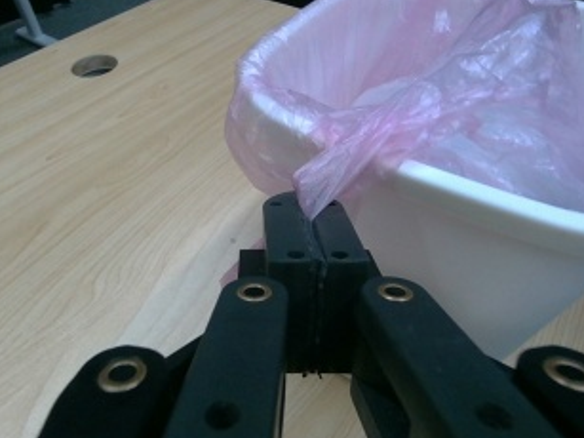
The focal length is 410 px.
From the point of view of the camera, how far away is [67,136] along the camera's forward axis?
0.35m

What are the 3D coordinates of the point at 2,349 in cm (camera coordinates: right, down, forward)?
(-16.4, 7.4, 22.1)

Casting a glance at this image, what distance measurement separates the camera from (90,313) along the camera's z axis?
23.8cm

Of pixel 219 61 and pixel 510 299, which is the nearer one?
pixel 510 299

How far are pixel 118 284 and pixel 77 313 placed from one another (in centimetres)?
2.9

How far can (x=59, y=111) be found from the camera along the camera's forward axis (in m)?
0.38

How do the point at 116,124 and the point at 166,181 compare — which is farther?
the point at 116,124

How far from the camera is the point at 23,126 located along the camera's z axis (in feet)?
1.18

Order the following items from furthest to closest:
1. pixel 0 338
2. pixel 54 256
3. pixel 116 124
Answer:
1. pixel 116 124
2. pixel 54 256
3. pixel 0 338

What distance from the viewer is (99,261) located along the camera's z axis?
0.26m

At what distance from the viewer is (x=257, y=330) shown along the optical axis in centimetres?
6.4

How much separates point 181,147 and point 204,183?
5.1cm

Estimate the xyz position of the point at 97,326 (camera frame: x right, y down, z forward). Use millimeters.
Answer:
(-114, 63, 233)

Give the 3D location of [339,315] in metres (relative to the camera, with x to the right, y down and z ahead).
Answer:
(0.010, 0.020, 0.085)

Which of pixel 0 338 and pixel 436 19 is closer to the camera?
pixel 436 19

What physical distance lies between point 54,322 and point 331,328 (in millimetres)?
214

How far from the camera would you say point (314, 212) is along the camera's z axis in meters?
0.10

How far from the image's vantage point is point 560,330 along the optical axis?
24.5 cm

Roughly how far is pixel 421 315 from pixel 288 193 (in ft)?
0.17

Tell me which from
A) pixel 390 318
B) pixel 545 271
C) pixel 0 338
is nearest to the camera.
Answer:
pixel 390 318

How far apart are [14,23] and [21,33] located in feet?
0.52

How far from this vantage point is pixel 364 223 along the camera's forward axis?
115mm
